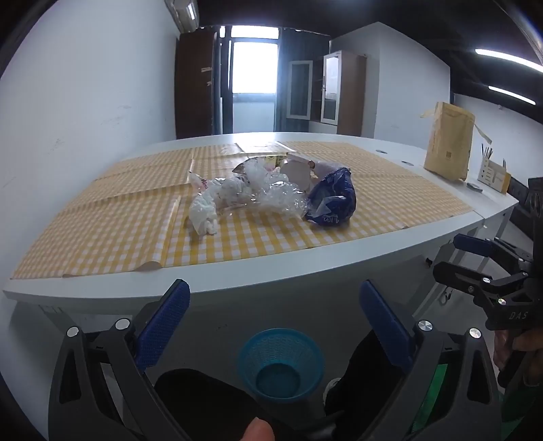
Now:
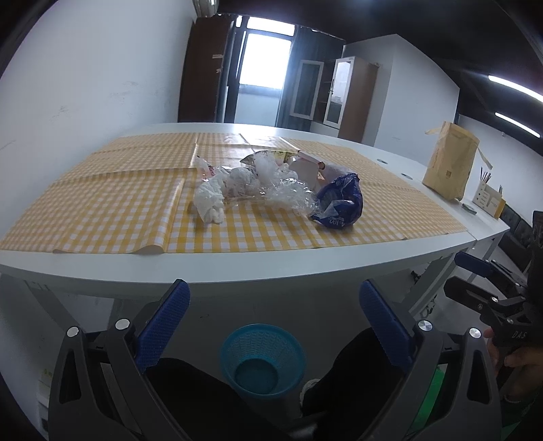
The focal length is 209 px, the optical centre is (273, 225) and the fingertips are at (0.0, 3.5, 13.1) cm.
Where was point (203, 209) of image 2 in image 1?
[197, 222]
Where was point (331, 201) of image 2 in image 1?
[323, 199]
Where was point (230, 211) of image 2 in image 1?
[224, 221]
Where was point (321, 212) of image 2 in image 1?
[314, 211]
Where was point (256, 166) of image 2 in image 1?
[247, 174]
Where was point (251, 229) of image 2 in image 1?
[245, 236]
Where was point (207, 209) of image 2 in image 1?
[201, 221]
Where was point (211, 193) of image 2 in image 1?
[203, 206]
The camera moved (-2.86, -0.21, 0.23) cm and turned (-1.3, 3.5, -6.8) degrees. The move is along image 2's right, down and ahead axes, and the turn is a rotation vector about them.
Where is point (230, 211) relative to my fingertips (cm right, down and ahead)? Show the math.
Same point in image 1: (224, 221)
Lens distortion: small
Corrected for the turn = (224, 221) rotated by (1.3, -3.5, 6.8) degrees = (211, 210)
Parallax in x = 211 − 230 = -19 px
Pixels from centre = 211 − 273 = -62 px
Depth = (focal length × move right − pixels from centre × move ahead) / parallax = (209 × (-2.86) − (-62) × 0.23) / (-19) = (-597.74 − (-14.26)) / (-19) = -583.48 / (-19) = 30.7 cm
Right of the camera ≈ -6.5 cm
Down from the camera ≈ -2.0 cm
Offset = (right, down, depth) − fingertips = (-6.5, -2.0, 30.7) − (0.0, 3.5, 13.1) = (-6.5, -5.5, 17.6) cm
Is that point where the fingertips would close? no
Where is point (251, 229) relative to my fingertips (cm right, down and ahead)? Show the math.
Same point in image 1: (245, 236)
Lens distortion: small
Corrected for the turn = (245, 236) rotated by (1.3, -3.5, 6.8) degrees = (231, 227)
Parallax in x = 231 − 251 = -20 px
Pixels from centre = 231 − 273 = -42 px
Depth = (focal length × move right − pixels from centre × move ahead) / parallax = (209 × (-2.86) − (-42) × 0.23) / (-20) = (-597.74 − (-9.66)) / (-20) = -588.08 / (-20) = 29.4 cm
Right of the camera = (x − centre x) × depth / focal length = (251 − 273) × 29.4 / 209 = -3.1 cm
Down from the camera = (y − centre y) × depth / focal length = (229 − 225) × 29.4 / 209 = 0.6 cm
Offset = (right, down, depth) − fingertips = (-3.1, 0.6, 29.4) − (0.0, 3.5, 13.1) = (-3.1, -2.9, 16.3) cm
Is that point where the fingertips would close? no
